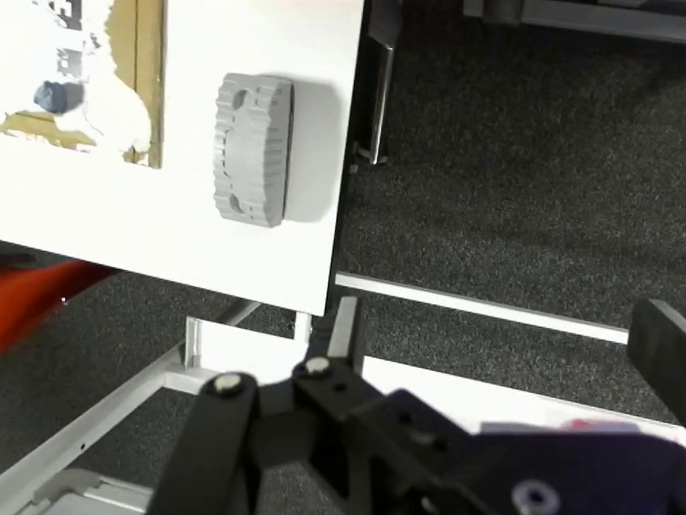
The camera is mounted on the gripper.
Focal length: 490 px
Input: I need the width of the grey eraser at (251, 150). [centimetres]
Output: Just about 6.5 cm.
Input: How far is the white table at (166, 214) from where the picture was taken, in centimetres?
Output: 52.7 cm from the camera.
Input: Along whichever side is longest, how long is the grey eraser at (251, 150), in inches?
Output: I'd put the grey eraser at (251, 150) at 5.2 in.
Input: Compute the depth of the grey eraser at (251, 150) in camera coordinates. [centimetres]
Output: I'd estimate 43.1 cm.
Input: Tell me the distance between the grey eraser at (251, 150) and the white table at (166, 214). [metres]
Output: approx 0.162 m
